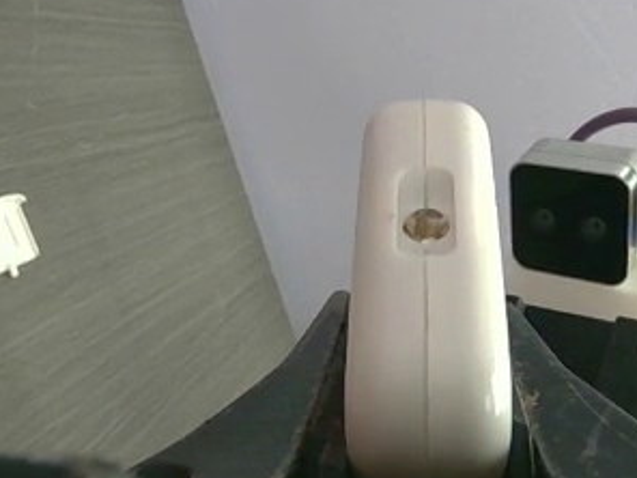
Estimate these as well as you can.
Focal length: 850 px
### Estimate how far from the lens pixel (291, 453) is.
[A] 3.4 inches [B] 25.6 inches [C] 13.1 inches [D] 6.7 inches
A

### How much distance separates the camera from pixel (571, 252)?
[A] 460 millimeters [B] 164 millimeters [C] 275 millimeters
C

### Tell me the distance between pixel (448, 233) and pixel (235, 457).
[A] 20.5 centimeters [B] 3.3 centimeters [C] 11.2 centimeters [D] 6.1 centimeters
B

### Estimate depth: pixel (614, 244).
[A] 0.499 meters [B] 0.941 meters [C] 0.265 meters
C

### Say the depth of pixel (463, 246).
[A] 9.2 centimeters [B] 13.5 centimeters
A

